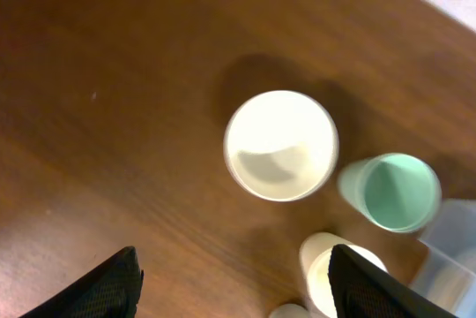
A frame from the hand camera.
Sliding the green cup at (389, 184) straight sideways in the image until it meets the white cup at (281, 141), which direction would it travel: right or left?
Answer:
left
Suppose the frame gets spun around a half turn. Would the green cup at (389, 184) then be to the right or left of the white cup at (281, 141)?
Answer:
left
